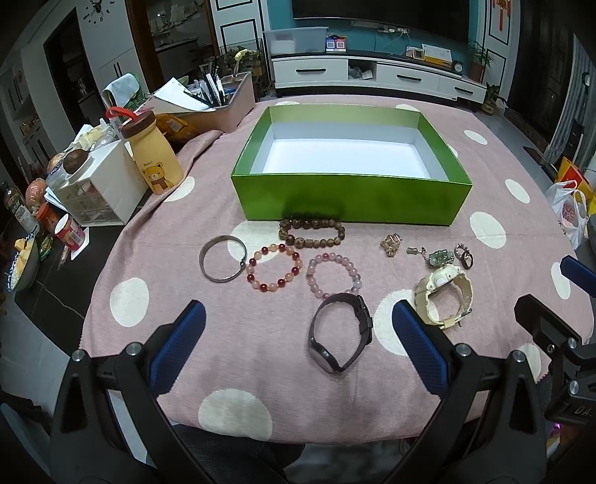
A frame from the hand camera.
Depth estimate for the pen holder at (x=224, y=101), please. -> Around 42.9 cm
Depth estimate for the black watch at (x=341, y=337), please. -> Around 19.6 cm
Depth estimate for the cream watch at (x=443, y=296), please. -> Around 20.6 cm
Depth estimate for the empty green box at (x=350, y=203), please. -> Around 24.9 cm
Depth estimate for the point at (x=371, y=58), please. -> Around 135.4 cm
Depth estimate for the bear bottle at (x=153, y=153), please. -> Around 29.5 cm
